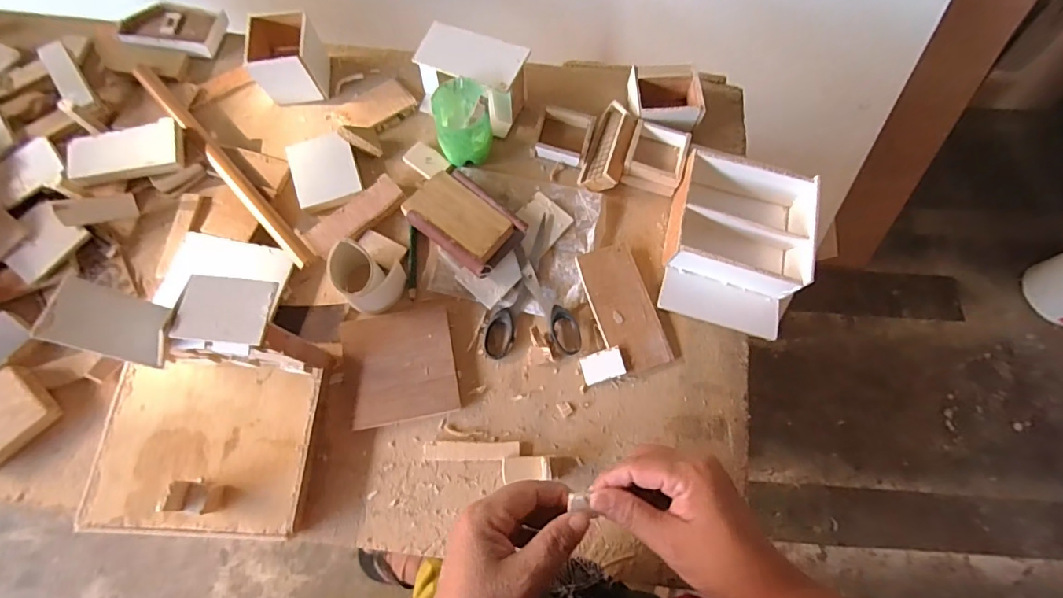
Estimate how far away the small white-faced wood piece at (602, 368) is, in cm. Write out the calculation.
Opposite edges: (581, 372), (623, 359)
Actual span ≈ 4.2 cm
Apparent span = sqrt((623 - 581)^2 + (372 - 359)^2) = 44 px
Focal length ≈ 480 px
Depth = focal length * actual span / apparent span = 480 * 4.2 / 44 = 45.8 cm
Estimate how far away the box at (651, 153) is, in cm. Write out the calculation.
Opposite edges: (665, 126), (647, 191)
Actual span ≈ 7.2 cm
Apparent span = sqrt((665 - 647)^2 + (191 - 126)^2) = 67 px
Depth = focal length * actual span / apparent span = 480 * 7.2 / 67 = 51.6 cm
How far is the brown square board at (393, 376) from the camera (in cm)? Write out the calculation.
Opposite edges: (346, 376), (454, 359)
Actual span ≈ 10.2 cm
Apparent span = sqrt((454 - 346)^2 + (376 - 359)^2) = 109 px
Depth = focal length * actual span / apparent span = 480 * 10.2 / 109 = 44.9 cm
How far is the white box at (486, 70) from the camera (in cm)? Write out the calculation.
Opposite edges: (412, 61), (524, 93)
Actual span ≈ 12.7 cm
Apparent span = sqrt((524 - 412)^2 + (93 - 61)^2) = 116 px
Depth = focal length * actual span / apparent span = 480 * 12.7 / 116 = 52.6 cm
